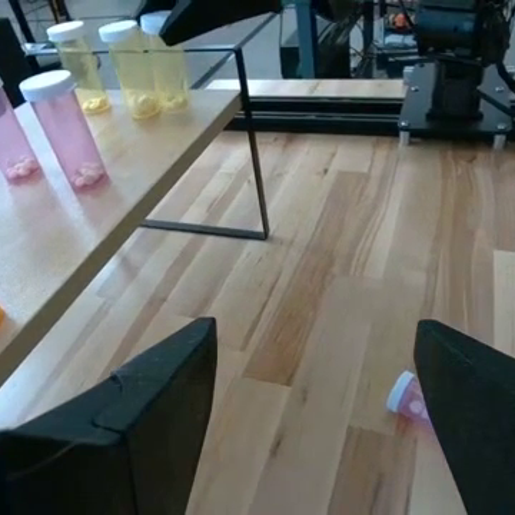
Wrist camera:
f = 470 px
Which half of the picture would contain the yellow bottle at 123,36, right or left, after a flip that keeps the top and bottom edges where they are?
right

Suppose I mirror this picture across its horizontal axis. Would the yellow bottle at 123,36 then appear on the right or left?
left

